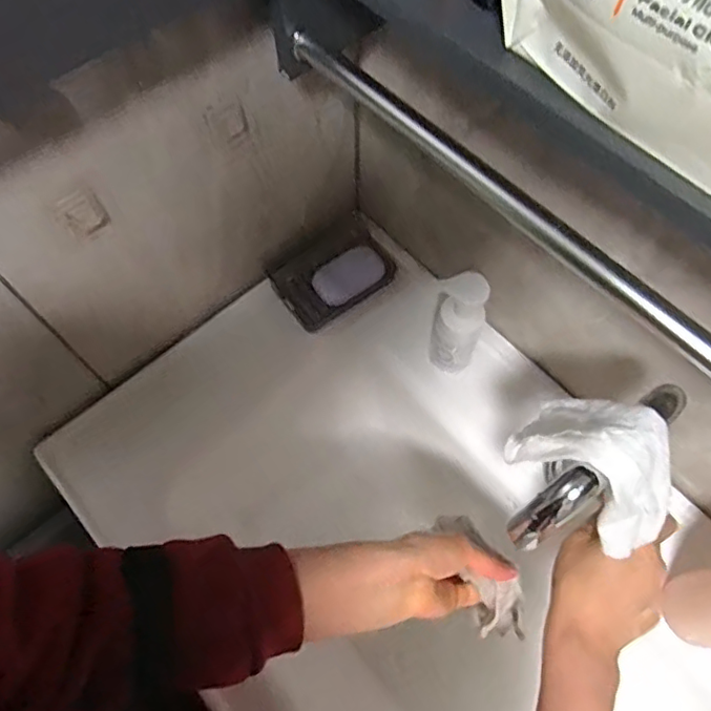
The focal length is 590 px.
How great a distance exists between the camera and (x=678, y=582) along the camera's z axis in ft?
1.79

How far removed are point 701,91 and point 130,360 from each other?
0.57m

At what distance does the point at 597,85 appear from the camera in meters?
0.27

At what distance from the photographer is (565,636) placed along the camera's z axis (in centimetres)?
38.8

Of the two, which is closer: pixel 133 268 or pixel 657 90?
pixel 657 90

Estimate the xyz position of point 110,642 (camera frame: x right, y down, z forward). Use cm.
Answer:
(-13.1, 15.3, 31.6)

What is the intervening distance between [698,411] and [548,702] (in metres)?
0.28

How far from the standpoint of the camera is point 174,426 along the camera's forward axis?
2.127 feet

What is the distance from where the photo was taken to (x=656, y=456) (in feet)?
1.23

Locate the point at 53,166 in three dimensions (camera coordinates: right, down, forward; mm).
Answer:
(-212, -133, 414)

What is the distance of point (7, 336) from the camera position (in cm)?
50.1

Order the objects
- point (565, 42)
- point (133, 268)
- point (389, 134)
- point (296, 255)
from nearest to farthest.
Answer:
point (565, 42)
point (133, 268)
point (389, 134)
point (296, 255)

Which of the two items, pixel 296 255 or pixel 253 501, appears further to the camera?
pixel 296 255

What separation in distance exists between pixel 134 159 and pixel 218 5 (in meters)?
0.14

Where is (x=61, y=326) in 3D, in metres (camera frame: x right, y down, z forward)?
(-0.266, -0.027, 0.535)

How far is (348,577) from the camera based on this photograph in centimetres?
40.9

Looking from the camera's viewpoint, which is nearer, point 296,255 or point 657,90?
point 657,90

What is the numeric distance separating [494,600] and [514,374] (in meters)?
0.25

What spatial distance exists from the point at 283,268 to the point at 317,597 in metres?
0.43

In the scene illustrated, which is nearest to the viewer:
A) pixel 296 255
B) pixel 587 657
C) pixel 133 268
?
pixel 587 657

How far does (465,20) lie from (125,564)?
37.4 cm

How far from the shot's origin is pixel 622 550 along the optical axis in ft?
1.31

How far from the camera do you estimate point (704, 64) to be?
0.22 m
